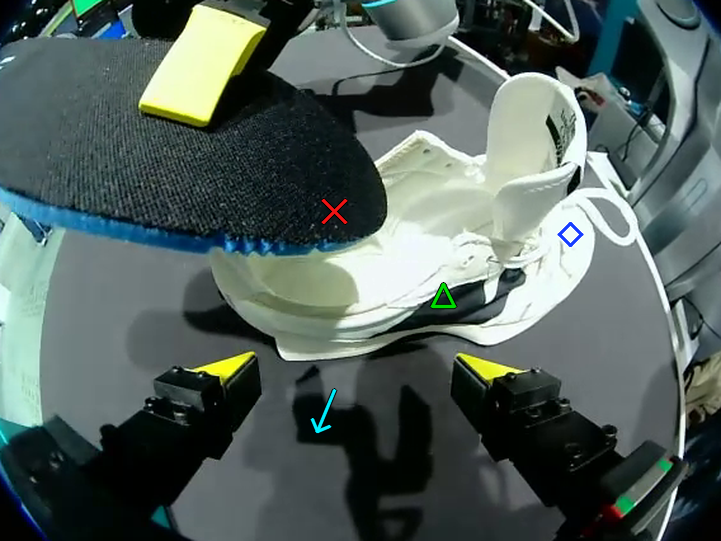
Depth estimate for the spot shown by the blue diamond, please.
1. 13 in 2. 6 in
2
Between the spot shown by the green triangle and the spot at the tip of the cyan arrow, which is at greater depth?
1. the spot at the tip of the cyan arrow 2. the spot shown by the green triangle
1
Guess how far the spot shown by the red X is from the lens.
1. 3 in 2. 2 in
1
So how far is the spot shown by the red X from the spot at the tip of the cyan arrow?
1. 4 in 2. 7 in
2
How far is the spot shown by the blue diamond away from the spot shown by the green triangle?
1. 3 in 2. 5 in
2
